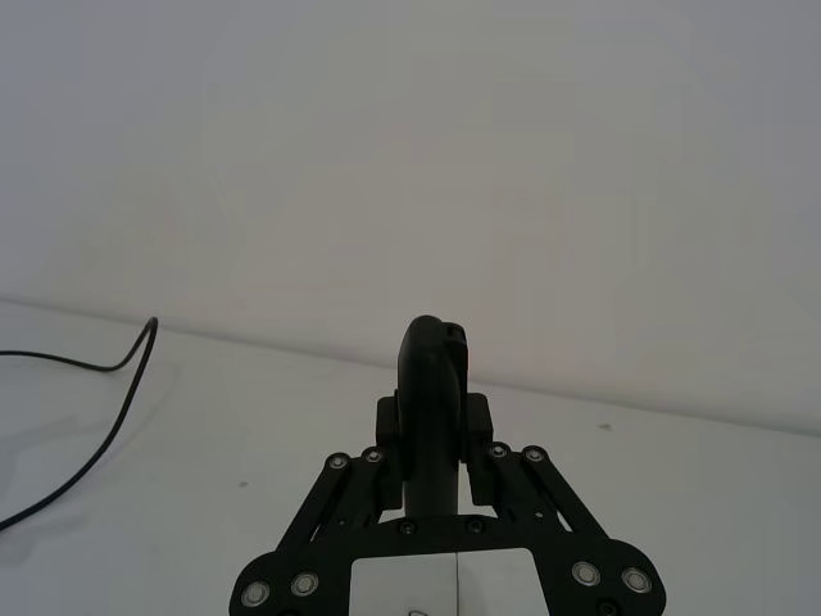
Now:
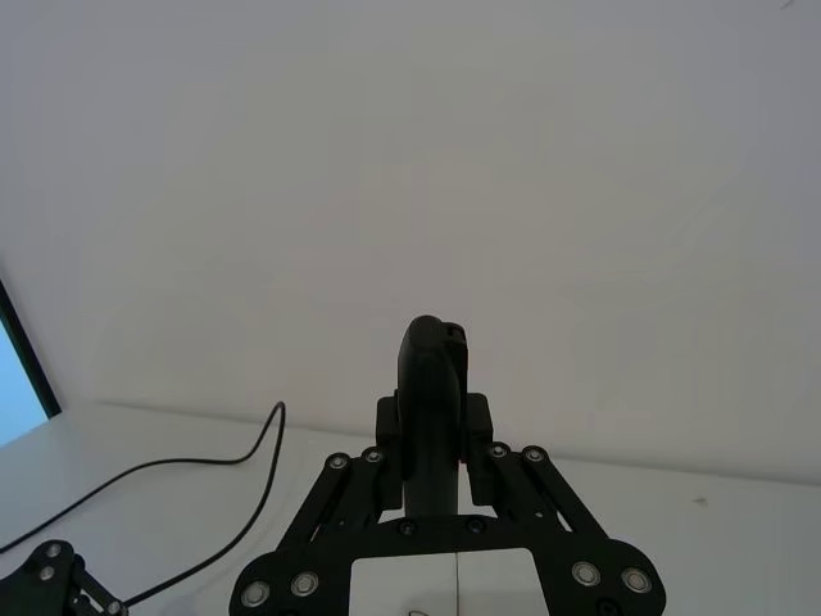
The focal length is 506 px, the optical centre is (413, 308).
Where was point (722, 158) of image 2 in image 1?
[683, 68]
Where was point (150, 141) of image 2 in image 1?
out of view
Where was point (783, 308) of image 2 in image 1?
[710, 239]
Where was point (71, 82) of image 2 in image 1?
out of view
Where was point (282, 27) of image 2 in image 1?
out of view
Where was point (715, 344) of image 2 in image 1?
[641, 270]
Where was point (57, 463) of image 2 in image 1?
out of view
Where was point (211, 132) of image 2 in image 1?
out of view
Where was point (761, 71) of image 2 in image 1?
out of view
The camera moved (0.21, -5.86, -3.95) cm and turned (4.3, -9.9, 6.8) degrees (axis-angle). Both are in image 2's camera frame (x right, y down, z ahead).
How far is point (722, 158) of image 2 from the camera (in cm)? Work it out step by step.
In image 1: (683, 68)
Lens distortion: small
With the camera's turn undone = (683, 68) rotated by (-4.3, 9.9, -6.8) degrees = (763, 52)
Parallax in y = 52 - 158 = -106 px
Pixels from centre = 52 - 308 = -256 px
Depth = (focal length · move down - pixels from centre · move ahead) / parallax = (506 · (-5.86) - (-256) · (-3.95)) / (-106) = (-2965.16 - 1011.2) / (-106) = -3976.36 / (-106) = 37.5 cm
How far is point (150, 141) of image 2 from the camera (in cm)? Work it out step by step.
In image 1: out of view, so can't triangulate
Depth ≈ 51.4 cm
